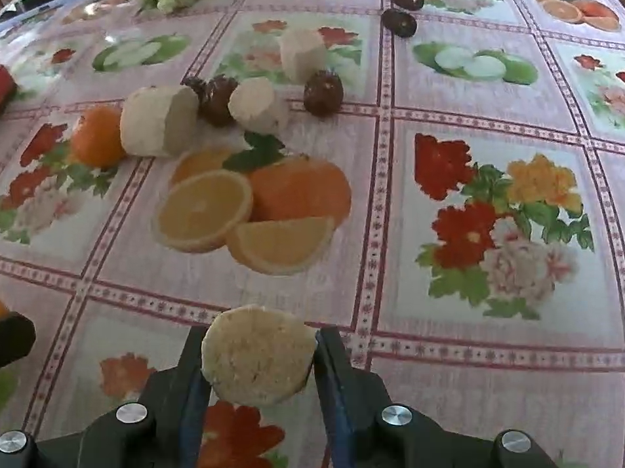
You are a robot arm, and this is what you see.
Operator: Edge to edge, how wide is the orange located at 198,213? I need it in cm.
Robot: Approximately 4.8 centimetres.
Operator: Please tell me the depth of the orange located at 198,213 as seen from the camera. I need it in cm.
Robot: Approximately 18.2 centimetres.
